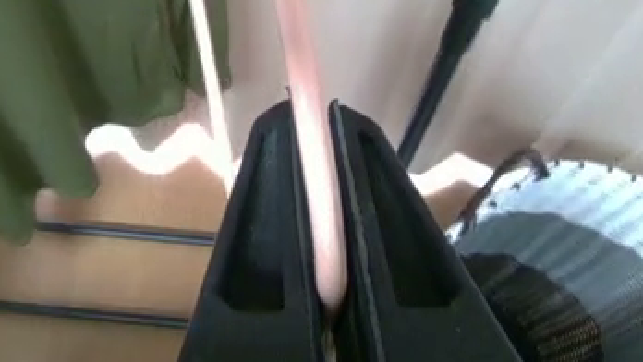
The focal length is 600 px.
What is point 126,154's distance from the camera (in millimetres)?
1166

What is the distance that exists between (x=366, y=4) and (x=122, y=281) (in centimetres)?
66.0

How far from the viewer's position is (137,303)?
1.087m

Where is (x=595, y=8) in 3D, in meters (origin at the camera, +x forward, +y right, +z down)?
(0.920, 0.413, -0.261)

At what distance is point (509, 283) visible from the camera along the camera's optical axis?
3.581 ft

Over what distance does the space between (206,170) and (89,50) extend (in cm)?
56.8

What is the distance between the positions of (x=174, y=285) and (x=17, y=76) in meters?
0.620

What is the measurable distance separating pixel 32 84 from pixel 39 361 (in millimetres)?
646

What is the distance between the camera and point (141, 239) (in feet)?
3.689

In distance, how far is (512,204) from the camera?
2.984 feet

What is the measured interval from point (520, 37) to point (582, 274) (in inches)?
15.96

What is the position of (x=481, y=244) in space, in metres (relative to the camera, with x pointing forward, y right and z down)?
(1.033, 0.266, 0.106)

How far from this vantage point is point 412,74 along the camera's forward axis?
1049mm

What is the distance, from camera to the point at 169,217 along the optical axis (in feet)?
3.740

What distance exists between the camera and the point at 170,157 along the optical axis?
117.9cm

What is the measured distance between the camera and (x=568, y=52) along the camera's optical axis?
1017 mm

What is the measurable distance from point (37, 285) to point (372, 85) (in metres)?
0.710

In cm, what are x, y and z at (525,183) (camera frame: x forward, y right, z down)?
(85.2, 28.1, 0.3)
